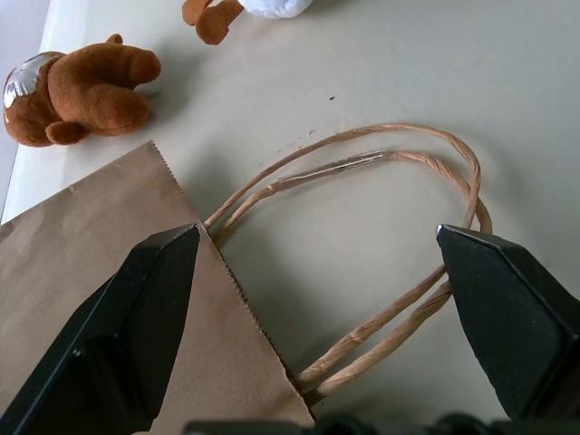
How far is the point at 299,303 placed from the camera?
0.412 feet

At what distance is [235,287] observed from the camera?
5.06 inches

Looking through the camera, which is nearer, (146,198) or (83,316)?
(83,316)

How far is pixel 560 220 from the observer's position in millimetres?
101

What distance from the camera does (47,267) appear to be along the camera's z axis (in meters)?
0.158

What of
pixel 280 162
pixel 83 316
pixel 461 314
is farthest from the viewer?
pixel 280 162

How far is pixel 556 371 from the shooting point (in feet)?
0.201

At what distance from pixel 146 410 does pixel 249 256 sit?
8.0 centimetres

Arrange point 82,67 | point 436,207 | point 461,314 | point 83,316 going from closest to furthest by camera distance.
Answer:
point 83,316 < point 461,314 < point 436,207 < point 82,67

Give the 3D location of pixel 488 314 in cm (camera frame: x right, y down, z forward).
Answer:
(4.4, 2.1, 7.9)

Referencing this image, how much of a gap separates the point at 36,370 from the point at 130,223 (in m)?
0.109

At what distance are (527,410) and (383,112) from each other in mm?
112

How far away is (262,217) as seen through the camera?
0.151 metres

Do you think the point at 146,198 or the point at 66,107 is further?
the point at 66,107

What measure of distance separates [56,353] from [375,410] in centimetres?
7.8

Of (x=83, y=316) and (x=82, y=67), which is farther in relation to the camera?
(x=82, y=67)

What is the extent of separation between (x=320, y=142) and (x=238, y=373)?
9.7 cm

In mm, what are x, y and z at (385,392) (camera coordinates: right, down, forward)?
(26, 47, 97)

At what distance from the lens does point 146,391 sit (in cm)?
6.7

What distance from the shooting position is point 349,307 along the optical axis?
11.8 centimetres

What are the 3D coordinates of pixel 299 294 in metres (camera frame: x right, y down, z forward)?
(0.004, 0.026, 0.127)

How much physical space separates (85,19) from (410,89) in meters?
0.307

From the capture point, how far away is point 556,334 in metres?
0.060
